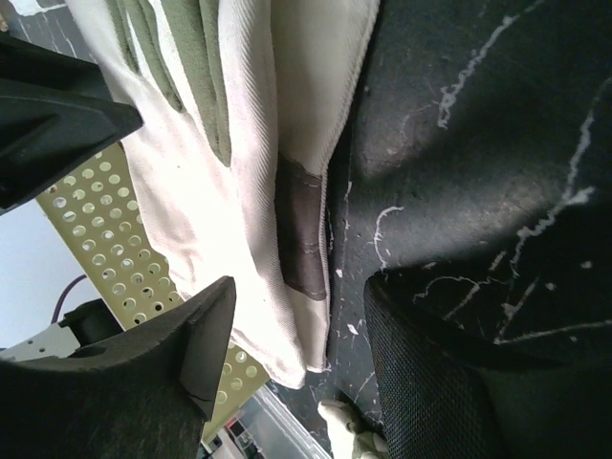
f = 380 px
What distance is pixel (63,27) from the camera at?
29.2 cm
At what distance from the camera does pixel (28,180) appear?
18.8 cm
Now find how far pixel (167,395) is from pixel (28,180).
17.0 cm
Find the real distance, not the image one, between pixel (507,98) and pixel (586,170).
2.1 cm
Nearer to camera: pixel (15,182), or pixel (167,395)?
pixel (167,395)
